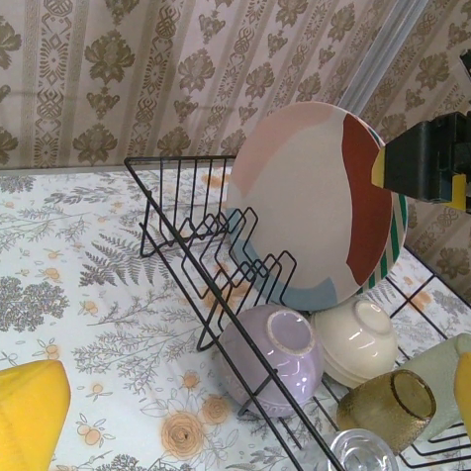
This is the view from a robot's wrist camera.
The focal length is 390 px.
Question: sideways move needed to align with the lavender bowl seen at (282, 334)? (in m)
Answer: right 0.027

Question: sideways move needed to align with the rack seen at (179, 238)? (in m)
Answer: left 0.073

Question: sideways move needed to align with the plate seen at (302, 168)? (in m)
Answer: right 0.058

Question: What's the along-axis gap between the gripper tips and the rack seen at (179, 238)? (in m) Just the number.
Answer: 0.265

Question: depth of the lavender bowl seen at (282, 334)
(in m) Just the number.
Answer: 0.370

